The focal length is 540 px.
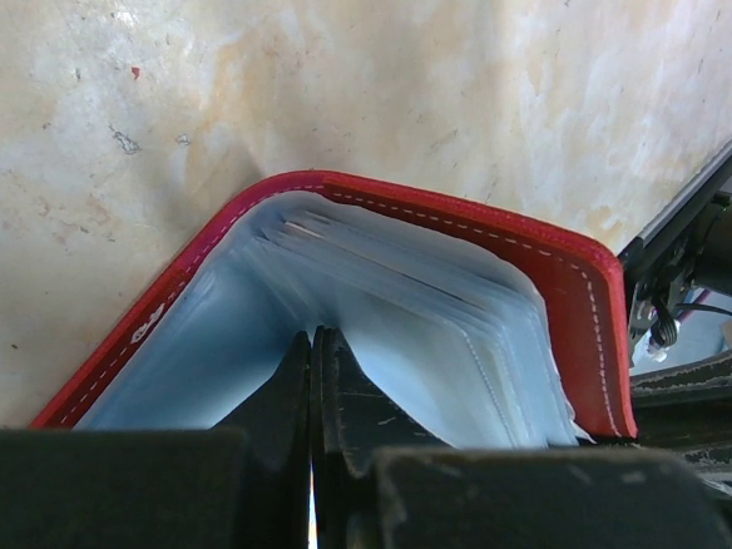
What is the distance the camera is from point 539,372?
0.104 metres

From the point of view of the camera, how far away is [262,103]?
0.117 metres

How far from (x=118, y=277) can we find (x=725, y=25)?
1.116 ft

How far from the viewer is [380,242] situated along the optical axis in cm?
10.6

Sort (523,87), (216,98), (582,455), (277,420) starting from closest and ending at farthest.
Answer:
1. (582,455)
2. (277,420)
3. (216,98)
4. (523,87)

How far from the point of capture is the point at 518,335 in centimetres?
9.8

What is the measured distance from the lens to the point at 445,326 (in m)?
0.100

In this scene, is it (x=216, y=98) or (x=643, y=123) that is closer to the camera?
(x=216, y=98)

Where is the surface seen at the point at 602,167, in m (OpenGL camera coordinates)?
(0.109, 0.050, -0.260)

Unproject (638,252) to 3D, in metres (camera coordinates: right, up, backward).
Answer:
(0.161, 0.013, -0.335)

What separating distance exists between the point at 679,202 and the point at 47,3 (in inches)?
14.83

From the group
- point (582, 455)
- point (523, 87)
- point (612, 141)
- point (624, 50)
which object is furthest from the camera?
point (612, 141)

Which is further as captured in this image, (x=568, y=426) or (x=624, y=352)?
(x=568, y=426)

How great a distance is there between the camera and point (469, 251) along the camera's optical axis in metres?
0.096

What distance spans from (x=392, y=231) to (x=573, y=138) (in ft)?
0.509

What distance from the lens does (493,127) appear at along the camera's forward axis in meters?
0.183

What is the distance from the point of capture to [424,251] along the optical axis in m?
0.101

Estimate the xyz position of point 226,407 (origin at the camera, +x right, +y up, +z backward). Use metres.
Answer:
(-0.034, -0.033, -0.130)

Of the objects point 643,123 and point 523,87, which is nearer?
point 523,87

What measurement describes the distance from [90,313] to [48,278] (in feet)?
0.039

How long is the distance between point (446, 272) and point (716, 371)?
0.078 metres

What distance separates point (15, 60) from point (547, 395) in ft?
0.365

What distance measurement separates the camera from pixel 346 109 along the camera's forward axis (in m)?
0.135
